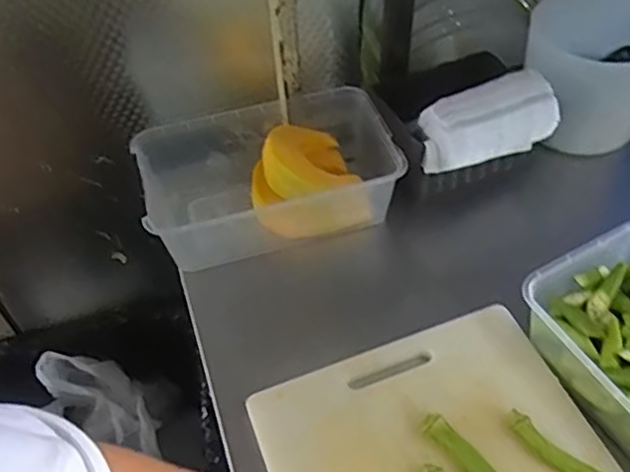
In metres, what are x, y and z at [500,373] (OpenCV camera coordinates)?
(0.155, 0.115, 0.536)

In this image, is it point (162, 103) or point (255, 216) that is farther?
point (162, 103)

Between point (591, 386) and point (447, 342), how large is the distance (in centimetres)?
11.9

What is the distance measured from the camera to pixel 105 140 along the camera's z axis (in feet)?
2.38

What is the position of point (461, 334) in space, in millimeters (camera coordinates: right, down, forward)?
(128, 86, 559)

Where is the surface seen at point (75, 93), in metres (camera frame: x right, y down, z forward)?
(-0.254, -0.150, 0.686)

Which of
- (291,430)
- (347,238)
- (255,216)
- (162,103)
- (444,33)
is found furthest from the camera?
(444,33)

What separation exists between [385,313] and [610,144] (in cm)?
32.4

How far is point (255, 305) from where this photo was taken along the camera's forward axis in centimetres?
70.2

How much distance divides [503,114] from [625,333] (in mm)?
238

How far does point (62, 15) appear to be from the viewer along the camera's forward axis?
1.937 ft

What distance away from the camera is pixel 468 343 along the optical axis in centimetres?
55.4

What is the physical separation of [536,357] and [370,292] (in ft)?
0.78

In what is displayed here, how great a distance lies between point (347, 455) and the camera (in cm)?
49.7

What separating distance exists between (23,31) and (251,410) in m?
0.41

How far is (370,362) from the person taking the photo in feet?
1.82

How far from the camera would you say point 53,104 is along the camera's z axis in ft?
2.27

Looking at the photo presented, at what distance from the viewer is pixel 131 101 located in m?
0.69

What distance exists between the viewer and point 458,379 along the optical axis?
0.53 meters

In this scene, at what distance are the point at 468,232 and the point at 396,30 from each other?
0.857 ft

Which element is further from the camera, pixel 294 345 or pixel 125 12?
pixel 294 345

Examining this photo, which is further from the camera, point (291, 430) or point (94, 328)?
point (94, 328)

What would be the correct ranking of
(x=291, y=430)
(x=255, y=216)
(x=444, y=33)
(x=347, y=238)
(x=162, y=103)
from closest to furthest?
(x=291, y=430), (x=255, y=216), (x=347, y=238), (x=162, y=103), (x=444, y=33)
